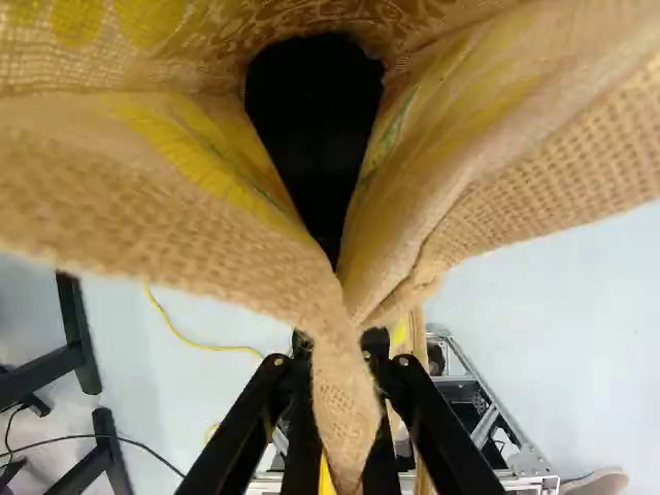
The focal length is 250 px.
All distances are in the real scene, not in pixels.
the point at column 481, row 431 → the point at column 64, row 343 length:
164.4 cm
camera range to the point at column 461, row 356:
70.0 cm
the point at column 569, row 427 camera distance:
95.1 cm
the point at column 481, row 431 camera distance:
46.5 cm
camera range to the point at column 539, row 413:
94.7 cm
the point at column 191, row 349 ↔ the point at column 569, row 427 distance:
157.9 cm
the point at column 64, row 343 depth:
108.1 cm
